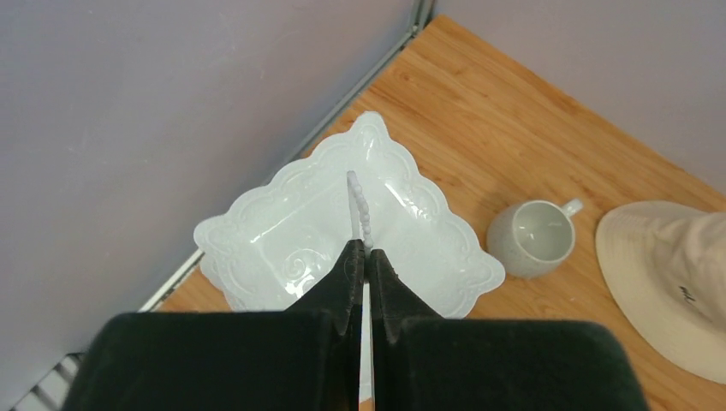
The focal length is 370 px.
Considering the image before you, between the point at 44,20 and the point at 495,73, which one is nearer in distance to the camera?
the point at 44,20

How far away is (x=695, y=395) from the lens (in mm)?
471

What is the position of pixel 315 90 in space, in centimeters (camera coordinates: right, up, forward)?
(-7.7, 17.0, 52.7)

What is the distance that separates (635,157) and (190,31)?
2.083 feet

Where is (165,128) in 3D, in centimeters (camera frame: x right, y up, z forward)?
(-18.9, 7.6, 34.0)

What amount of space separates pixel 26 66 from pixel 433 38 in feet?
1.826

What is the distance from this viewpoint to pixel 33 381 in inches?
16.55

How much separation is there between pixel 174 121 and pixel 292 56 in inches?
6.29

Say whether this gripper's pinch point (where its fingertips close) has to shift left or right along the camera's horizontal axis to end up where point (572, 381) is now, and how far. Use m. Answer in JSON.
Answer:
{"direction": "right", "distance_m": 0.017}

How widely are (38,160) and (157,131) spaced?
0.093 metres

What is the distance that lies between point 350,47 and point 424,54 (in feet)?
0.483

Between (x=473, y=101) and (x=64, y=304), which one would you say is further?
(x=473, y=101)

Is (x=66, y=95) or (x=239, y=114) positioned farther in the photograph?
(x=239, y=114)

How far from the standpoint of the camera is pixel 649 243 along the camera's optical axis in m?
0.488

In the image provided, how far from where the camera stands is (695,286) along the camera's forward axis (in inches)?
17.08

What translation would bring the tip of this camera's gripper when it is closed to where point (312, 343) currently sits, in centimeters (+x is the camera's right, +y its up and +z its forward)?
(-0.5, 0.6, -11.4)

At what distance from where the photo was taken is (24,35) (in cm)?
21.0

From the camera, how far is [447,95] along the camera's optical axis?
0.593m

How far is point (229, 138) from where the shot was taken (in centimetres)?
43.1

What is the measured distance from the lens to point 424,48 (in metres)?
0.620

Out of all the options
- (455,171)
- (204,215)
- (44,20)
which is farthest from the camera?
(455,171)

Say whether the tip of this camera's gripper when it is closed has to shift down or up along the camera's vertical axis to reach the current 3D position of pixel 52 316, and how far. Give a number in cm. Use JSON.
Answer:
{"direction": "down", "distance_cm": 9.1}

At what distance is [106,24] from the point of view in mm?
241

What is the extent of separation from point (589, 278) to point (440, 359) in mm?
573

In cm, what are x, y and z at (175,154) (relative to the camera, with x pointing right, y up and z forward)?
(-19.7, 5.6, 37.3)

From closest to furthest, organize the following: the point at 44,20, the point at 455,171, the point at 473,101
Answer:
1. the point at 44,20
2. the point at 455,171
3. the point at 473,101

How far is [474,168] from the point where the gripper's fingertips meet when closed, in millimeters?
442
